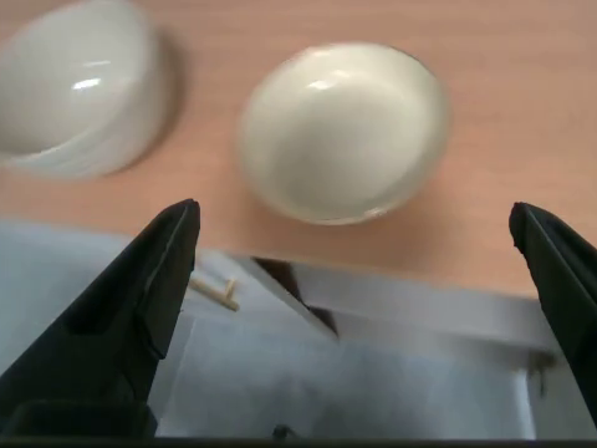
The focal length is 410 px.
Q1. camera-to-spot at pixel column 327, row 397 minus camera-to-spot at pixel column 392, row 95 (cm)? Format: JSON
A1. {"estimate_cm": 68.2}

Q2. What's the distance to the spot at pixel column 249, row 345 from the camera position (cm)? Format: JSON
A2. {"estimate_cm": 106.4}

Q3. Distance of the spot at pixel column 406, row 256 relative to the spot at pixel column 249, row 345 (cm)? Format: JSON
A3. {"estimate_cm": 89.3}

